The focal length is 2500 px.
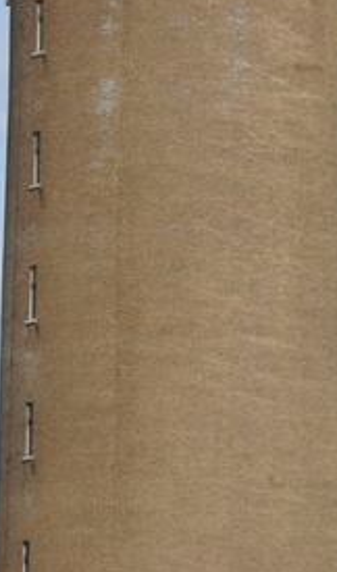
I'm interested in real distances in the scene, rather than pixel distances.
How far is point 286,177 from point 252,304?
3.23 meters

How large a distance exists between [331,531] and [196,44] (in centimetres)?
1198

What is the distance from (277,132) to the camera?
5953cm

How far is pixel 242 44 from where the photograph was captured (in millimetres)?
59572

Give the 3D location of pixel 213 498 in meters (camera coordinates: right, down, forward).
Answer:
(1.03, 4.89, 57.80)

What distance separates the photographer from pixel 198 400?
58.1 meters

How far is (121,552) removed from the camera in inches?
2288

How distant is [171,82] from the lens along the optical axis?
59.3 m

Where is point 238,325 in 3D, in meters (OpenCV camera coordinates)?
(1.63, 0.92, 58.51)

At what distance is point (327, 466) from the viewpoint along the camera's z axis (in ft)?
194

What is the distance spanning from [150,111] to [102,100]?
135cm

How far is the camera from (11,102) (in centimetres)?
6377

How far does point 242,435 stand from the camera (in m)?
58.1

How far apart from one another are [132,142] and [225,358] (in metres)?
5.67

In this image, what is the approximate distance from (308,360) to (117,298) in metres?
4.78

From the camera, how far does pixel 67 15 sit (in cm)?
6120

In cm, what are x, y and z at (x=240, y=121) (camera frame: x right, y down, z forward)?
(170, -390, 5919)

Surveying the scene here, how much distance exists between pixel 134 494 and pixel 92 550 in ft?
5.53
